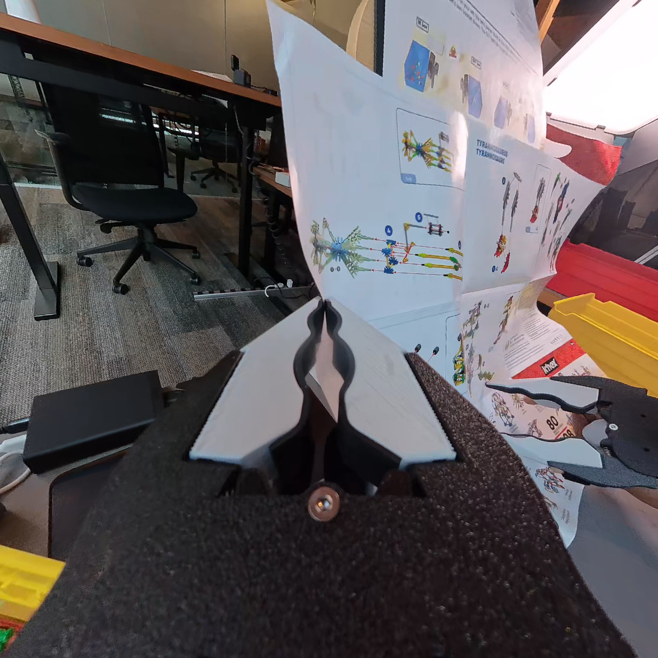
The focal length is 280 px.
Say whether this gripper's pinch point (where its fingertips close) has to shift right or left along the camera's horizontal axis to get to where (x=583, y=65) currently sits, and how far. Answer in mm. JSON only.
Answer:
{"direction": "right", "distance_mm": 360}

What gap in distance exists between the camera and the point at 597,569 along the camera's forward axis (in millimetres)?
267

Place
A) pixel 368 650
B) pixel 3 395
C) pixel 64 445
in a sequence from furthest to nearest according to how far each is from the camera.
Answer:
pixel 3 395
pixel 64 445
pixel 368 650

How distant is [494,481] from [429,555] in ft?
0.080

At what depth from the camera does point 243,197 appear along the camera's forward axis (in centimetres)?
170.5

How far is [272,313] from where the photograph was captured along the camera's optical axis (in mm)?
1697

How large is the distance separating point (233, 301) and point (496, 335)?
5.267ft

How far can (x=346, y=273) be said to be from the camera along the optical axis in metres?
0.153

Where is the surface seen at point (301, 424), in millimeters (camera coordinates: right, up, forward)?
(-7, -25, 71)

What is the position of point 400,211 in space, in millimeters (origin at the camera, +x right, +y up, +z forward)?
(44, 72, 169)

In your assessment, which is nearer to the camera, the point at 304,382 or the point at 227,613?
the point at 227,613

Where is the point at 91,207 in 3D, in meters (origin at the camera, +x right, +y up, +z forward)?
(-1.115, 0.572, 1.295)

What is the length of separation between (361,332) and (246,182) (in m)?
1.847

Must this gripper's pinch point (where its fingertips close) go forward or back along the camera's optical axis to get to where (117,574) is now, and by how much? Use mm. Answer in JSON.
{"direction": "back", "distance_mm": 109}

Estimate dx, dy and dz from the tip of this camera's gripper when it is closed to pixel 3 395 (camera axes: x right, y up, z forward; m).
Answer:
(-1.118, -0.245, 0.796)

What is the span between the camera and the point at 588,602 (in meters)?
0.044

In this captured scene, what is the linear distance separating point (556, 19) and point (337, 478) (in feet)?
16.488

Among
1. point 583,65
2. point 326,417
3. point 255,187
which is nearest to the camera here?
point 326,417

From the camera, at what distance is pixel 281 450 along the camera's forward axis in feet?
0.220

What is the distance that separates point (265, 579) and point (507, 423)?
416 mm

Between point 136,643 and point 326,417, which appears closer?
point 136,643

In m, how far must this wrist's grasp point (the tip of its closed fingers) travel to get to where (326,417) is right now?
0.223

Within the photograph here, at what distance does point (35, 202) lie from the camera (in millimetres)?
2214

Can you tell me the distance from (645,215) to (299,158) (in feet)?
7.461

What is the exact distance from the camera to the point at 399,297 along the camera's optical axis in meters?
0.182

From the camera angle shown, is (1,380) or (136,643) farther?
(1,380)

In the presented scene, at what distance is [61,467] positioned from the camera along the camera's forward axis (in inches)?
9.47
